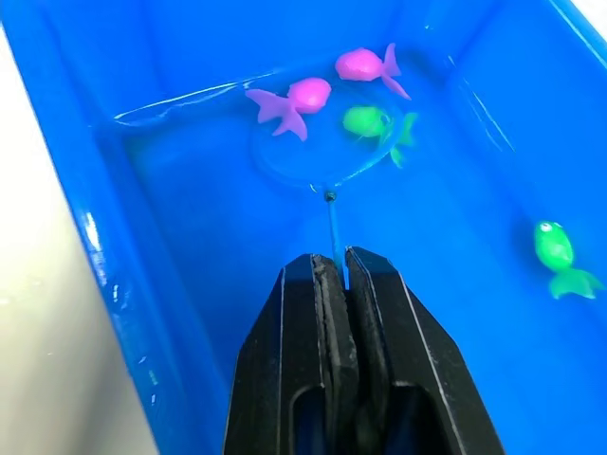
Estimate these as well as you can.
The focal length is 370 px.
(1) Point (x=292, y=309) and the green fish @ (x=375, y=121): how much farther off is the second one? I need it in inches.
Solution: approximately 4.5 in
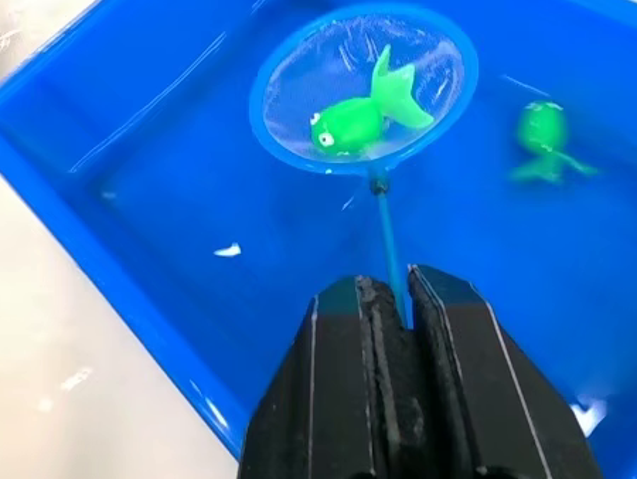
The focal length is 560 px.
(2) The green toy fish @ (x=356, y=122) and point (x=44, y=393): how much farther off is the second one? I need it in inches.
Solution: approximately 3.3 in
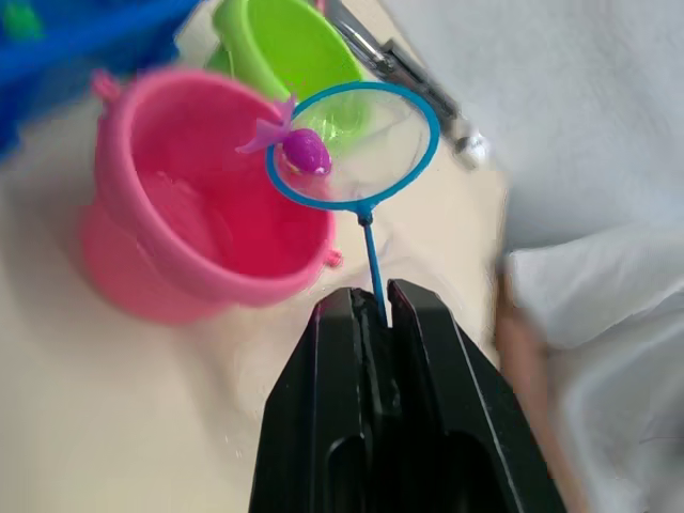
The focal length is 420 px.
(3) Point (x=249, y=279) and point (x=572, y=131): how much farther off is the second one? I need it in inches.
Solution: approximately 22.3 in
